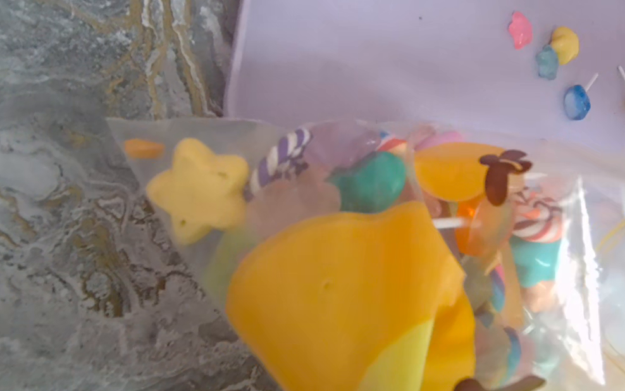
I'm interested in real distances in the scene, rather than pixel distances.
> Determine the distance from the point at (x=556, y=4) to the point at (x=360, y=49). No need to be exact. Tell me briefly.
Roughly 18 cm.
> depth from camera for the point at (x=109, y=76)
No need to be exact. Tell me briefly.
About 15 cm.
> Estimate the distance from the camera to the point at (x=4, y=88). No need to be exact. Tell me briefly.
Approximately 13 cm.
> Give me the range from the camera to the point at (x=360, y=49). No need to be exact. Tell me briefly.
19 cm from the camera.
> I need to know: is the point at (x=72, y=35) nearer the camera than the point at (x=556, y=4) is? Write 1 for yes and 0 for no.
1
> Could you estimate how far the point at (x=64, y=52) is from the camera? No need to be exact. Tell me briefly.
I'd say 14 cm.
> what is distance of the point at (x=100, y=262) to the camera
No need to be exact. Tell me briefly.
Estimated at 15 cm.
